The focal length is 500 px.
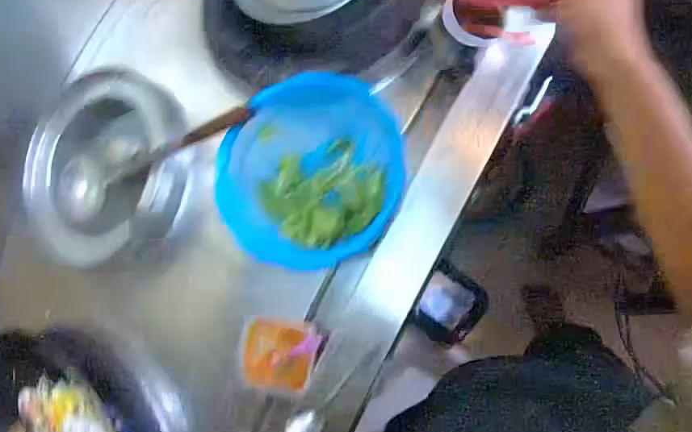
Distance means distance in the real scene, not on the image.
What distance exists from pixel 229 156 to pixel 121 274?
26.4 centimetres

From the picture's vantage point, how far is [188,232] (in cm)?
72.4

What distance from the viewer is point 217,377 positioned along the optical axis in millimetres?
681

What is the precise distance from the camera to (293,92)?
65.0 centimetres

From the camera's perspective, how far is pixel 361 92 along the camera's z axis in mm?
665

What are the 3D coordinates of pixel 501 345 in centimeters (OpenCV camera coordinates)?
(38.4, 33.6, 119.6)

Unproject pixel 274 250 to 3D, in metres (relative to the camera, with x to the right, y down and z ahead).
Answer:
(-0.087, 0.041, 0.599)

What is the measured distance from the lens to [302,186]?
0.68 m

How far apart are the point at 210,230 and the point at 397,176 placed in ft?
1.06

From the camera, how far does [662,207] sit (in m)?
0.33

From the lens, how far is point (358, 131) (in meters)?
0.67

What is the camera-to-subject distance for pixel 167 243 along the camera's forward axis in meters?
0.70

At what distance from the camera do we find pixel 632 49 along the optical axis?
0.33m

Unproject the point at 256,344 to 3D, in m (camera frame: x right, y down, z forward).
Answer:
(-0.128, 0.171, 0.657)
